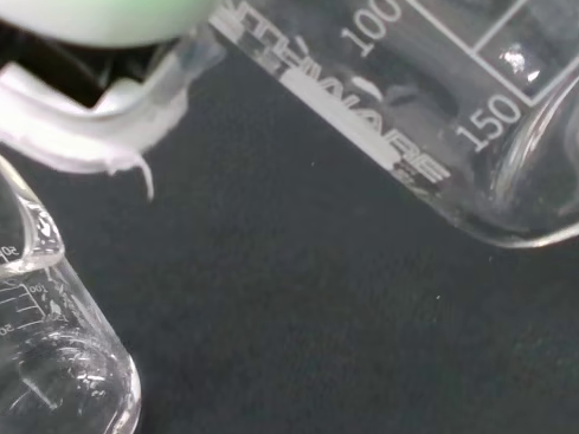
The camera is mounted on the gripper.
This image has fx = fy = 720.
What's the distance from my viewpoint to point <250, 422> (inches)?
9.3 in
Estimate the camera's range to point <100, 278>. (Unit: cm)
29.0 cm
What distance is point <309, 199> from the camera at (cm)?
30.1 cm
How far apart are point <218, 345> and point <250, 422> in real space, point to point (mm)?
34 mm
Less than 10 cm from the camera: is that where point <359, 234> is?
nope
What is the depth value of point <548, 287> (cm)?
25.1 cm
